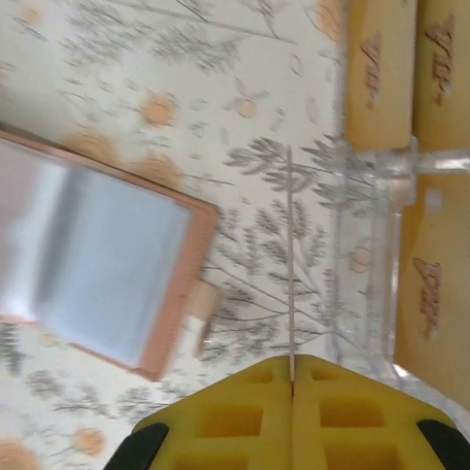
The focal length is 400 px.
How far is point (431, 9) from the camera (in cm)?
15.8
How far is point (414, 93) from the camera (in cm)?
16.7
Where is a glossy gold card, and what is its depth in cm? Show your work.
Position in the image: (444, 237)
Edge pixels: (437, 389), (448, 175)
Apparent size = sqrt((448 - 437)^2 + (389 - 175)^2) = 214 px
Actual size: about 8.3 cm
Depth = focal length * actual size / apparent size = 400 * 8.3 / 214 = 15.5 cm
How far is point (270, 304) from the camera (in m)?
0.219
